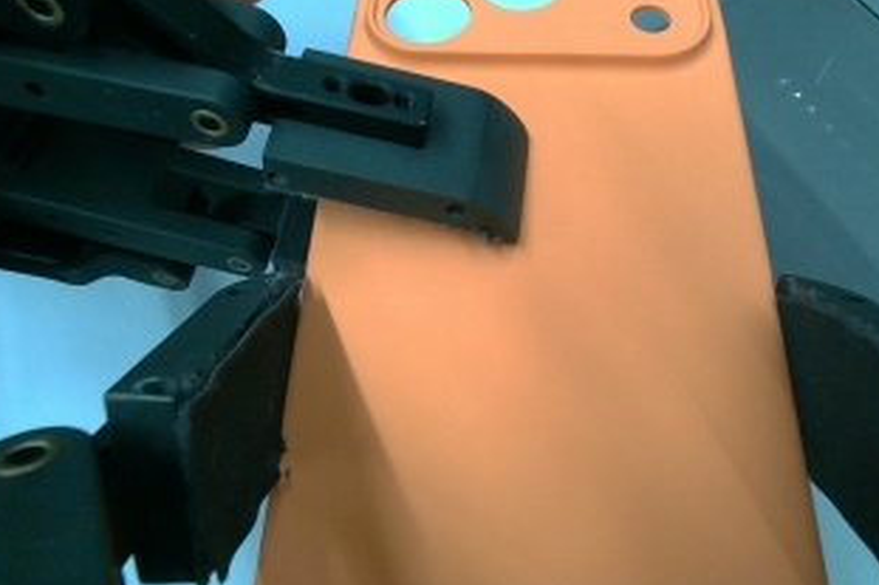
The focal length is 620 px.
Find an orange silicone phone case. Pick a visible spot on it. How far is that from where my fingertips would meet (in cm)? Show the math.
Where the fingertips would meet: at (519, 295), depth ~ 11.2 cm
Orange silicone phone case: at (541, 422), depth ~ 7.5 cm
Forward = object depth - fingertip depth = 7.5 - 11.2 = -3.7 cm
Right of the fingertips ~ 0.0 cm
Down from the fingertips ~ 1.3 cm
Straight-line distance = sqrt(forward**2 + right**2 + down**2) = sqrt((-3.7)**2 + 0.0**2 + 1.3**2) = 3.9 cm
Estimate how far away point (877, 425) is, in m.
0.065
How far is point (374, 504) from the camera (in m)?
0.072
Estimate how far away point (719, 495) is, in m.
0.071
